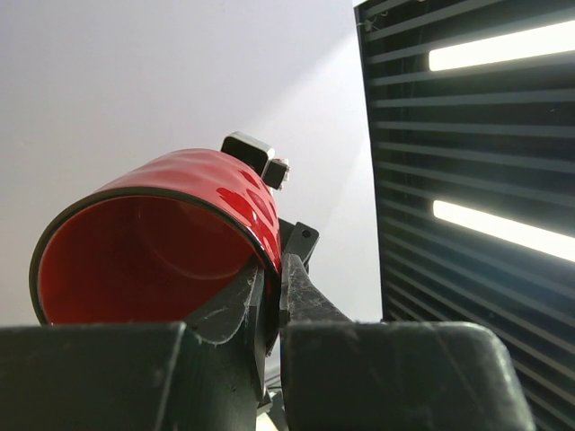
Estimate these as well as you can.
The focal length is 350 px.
[INFO] point (552, 207) distance to camera: 5.9 ft
[INFO] point (445, 17) distance from viewpoint: 6.7 ft
[INFO] spatial distance point (445, 17) to point (399, 134): 2.7 ft
[INFO] point (449, 35) depth value: 6.9 ft
[INFO] distance between point (190, 153) and point (449, 35): 8.0 ft
[INFO] 3D distance between point (534, 206) and point (552, 207): 0.3 ft
